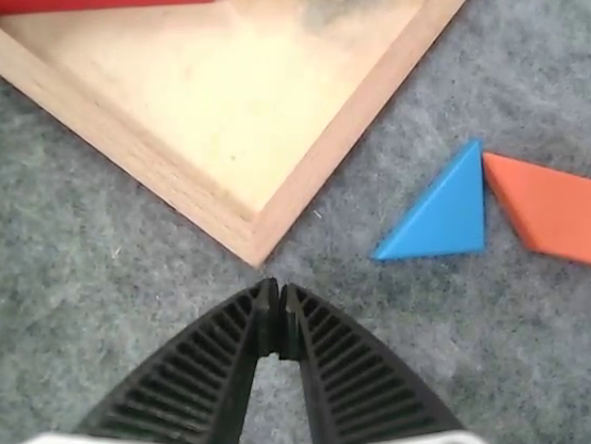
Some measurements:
(1) Report the depth value at the point at 400,267. Use cm. Just the number.
Solution: 15.4
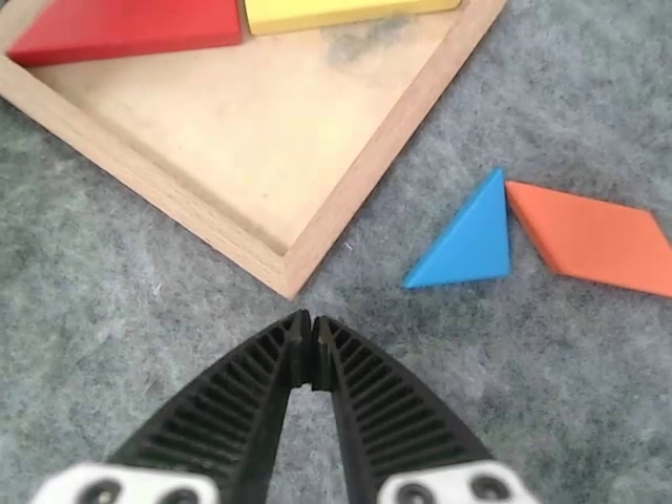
(2) Report the depth value at the point at 288,285. Use cm. Just the number.
Solution: 14.6
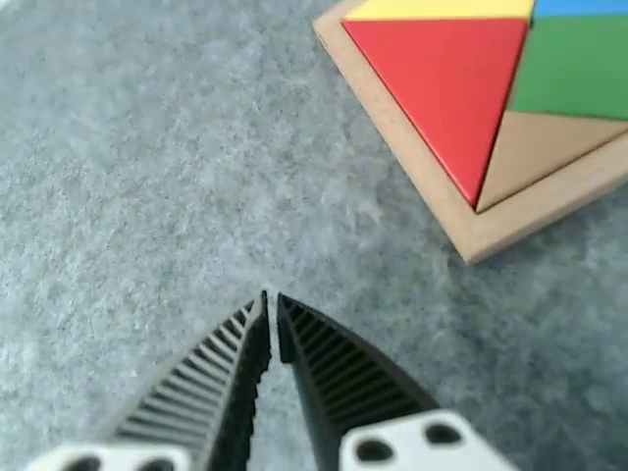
(3) Report the depth value at the point at 32,178. Use cm. Just the number.
Solution: 23.3
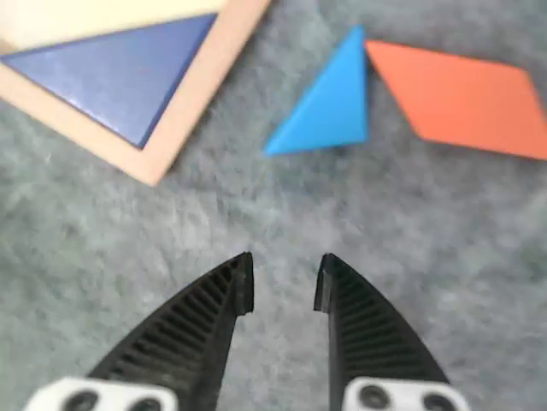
(4) Report the depth value at the point at 400,61. Use cm. Just the number.
Solution: 11.7
